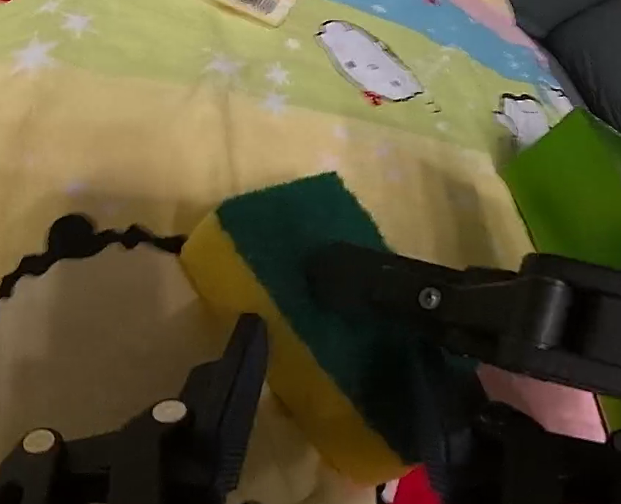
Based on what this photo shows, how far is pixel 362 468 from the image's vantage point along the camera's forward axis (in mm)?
120

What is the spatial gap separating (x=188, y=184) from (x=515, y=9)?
79.1 centimetres

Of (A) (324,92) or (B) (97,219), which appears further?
(A) (324,92)

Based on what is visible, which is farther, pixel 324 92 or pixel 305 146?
pixel 324 92

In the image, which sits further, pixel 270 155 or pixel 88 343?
pixel 270 155

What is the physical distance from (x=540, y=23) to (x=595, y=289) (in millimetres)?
897

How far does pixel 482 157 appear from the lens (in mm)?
277

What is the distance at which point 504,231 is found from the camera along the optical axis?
246 millimetres

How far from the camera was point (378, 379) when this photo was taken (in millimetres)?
119

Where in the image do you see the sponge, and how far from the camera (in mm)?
(312, 315), 120 mm

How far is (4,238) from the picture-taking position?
114mm

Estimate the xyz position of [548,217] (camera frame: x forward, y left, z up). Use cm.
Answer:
(24.5, -14.4, 1.9)

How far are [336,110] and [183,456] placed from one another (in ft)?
0.620

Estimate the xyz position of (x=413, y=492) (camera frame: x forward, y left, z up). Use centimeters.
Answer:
(13.5, -3.3, -8.3)

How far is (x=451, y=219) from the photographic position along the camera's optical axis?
0.745 ft

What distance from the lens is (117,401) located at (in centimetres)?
11.2

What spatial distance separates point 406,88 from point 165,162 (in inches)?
6.98

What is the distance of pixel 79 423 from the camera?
104 millimetres
